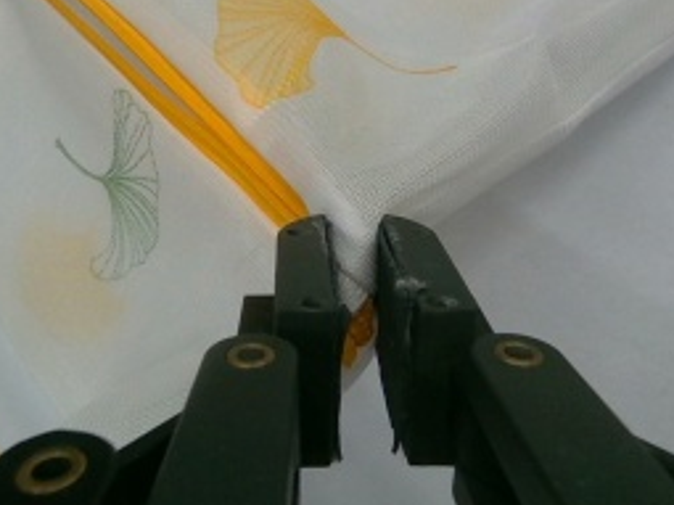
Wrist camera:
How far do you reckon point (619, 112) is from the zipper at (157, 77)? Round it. about 14 centimetres
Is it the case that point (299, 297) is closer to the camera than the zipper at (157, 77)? yep
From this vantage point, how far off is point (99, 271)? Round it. about 18 centimetres
